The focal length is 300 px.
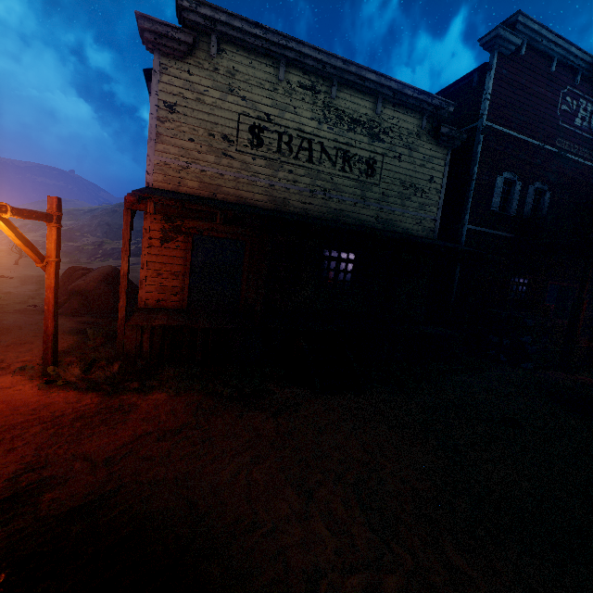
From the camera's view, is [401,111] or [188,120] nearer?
[188,120]

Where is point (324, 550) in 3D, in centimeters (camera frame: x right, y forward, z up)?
(27, 288, -247)

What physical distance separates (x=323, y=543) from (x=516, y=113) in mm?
16075

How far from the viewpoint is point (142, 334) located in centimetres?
678

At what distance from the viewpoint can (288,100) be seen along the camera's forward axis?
8.83m

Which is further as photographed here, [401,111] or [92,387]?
[401,111]

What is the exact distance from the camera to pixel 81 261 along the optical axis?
29.9 m

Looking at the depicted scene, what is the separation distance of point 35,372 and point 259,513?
5.34m

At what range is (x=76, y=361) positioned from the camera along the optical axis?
21.5ft

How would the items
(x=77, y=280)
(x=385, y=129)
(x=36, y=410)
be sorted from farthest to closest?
(x=77, y=280)
(x=385, y=129)
(x=36, y=410)

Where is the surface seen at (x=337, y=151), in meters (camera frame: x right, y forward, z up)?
(1.33, 9.59, 4.69)

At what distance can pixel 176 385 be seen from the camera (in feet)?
19.1

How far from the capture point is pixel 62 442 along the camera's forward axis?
3.97m

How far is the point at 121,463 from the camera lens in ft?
12.2

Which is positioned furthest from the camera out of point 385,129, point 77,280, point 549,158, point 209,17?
point 549,158

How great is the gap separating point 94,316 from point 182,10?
9454mm

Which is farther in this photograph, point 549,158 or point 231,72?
point 549,158

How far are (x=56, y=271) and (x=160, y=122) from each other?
4.78 m

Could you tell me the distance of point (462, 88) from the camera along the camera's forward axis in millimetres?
12516

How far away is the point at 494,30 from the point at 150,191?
44.8 feet

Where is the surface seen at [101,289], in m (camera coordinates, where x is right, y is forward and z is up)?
(-6.95, 10.56, 0.25)

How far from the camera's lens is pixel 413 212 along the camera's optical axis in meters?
10.9

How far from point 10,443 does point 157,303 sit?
4868 mm
